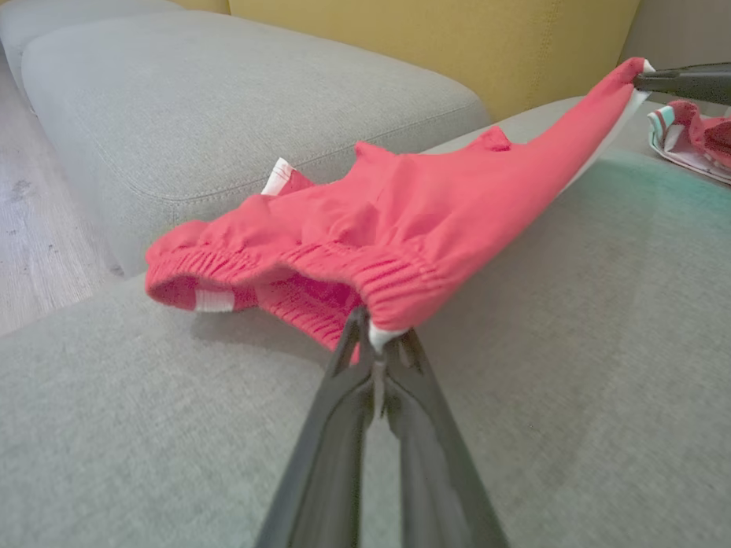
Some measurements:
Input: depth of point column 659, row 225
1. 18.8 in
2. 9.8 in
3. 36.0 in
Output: 2.
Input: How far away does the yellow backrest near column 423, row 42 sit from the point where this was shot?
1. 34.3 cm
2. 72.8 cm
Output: 2.
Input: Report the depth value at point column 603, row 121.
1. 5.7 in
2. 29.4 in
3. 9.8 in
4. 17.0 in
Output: 3.
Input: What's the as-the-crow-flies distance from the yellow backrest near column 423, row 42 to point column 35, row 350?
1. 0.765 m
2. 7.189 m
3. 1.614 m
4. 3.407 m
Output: 1.
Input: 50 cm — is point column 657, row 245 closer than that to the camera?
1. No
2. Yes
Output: 2.
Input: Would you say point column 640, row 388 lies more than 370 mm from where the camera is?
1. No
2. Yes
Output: 1.
